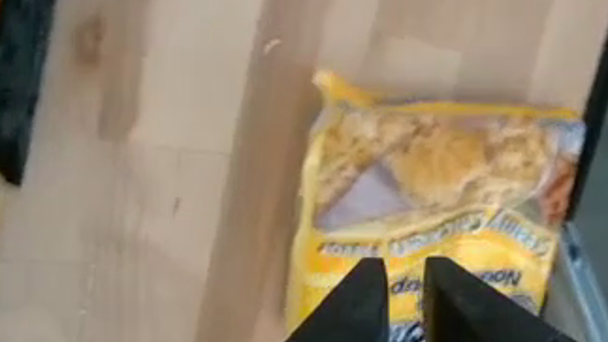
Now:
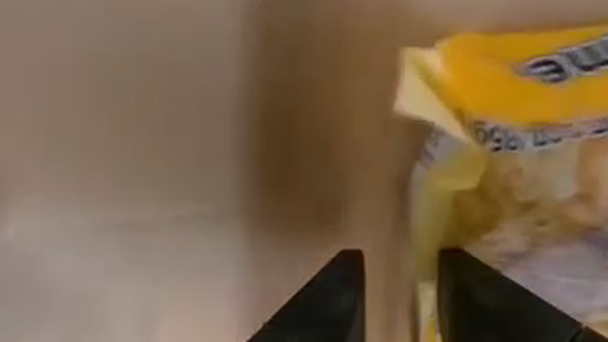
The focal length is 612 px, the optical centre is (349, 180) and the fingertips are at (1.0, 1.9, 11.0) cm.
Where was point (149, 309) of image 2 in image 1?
[182, 185]
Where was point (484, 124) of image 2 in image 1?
[343, 101]
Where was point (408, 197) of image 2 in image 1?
[306, 139]
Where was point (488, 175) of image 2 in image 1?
[339, 123]
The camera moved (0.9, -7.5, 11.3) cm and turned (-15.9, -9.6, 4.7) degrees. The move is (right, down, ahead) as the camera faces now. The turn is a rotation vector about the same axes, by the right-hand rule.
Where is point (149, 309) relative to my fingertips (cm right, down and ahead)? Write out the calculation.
In image 1: (182, 185)
Lens distortion: small
With the camera's turn undone = (182, 185) rotated by (15.9, 9.6, -4.7) degrees = (279, 23)
Shift in y = 23 - 309 = -286 px
Pixels from centre = 23 - 180 = -157 px
Depth = (focal length * move down - pixels from centre * move ahead) / shift = (612 * (-7.5) - (-157) * 11.3) / (-286) = (-4590 - (-1774.1)) / (-286) = -2815.9 / (-286) = 9.8 cm
Right of the camera = (x - centre x) * depth / focal length = (149 - 349) * 9.8 / 612 = -3.2 cm
Down from the camera = (y - centre y) * depth / focal length = (309 - 180) * 9.8 / 612 = 2.1 cm
Offset = (right, down, depth) - fingertips = (-3.2, 2.1, 9.8) - (1.0, 1.9, 11.0) = (-4.2, 0.2, -1.2) cm
Would the fingertips close on that exact spot? maybe
